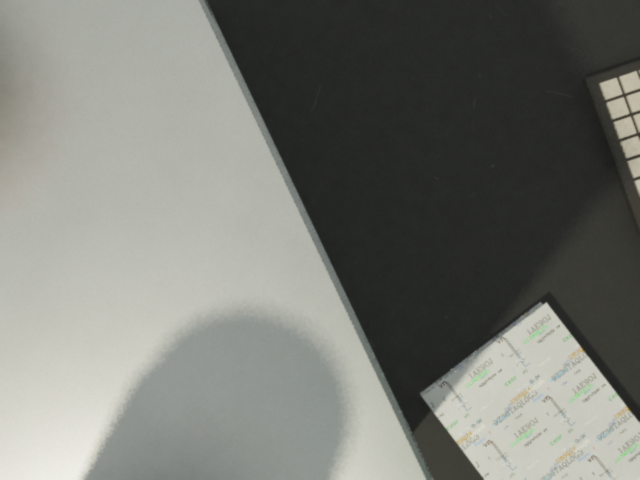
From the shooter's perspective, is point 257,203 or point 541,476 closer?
point 257,203

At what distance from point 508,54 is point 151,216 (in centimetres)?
56.5

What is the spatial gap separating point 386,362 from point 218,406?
0.490 meters

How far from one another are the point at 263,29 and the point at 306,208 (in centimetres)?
17.6

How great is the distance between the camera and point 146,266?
0.282 metres

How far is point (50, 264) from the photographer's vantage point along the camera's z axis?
0.929 feet

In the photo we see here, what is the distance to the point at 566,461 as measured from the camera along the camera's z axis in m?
0.724

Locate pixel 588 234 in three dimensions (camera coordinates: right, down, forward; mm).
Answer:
(249, -5, 757)

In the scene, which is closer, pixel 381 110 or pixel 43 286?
pixel 43 286

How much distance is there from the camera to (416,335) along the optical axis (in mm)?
757

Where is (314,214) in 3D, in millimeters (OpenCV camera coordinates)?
(-5, -24, 766)

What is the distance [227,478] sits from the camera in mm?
277

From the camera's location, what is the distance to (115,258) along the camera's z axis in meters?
0.282

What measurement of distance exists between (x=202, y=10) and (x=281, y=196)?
71 mm

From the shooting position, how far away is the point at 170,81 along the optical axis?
28.5 centimetres

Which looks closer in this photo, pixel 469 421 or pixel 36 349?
pixel 36 349

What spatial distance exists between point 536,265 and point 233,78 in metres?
0.532

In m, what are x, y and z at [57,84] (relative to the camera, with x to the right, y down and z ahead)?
(-0.092, -0.055, 0.286)

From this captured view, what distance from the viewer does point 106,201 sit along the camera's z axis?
28.4 centimetres

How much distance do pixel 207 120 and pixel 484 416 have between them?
1.712 ft

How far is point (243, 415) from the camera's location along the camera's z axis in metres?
0.278
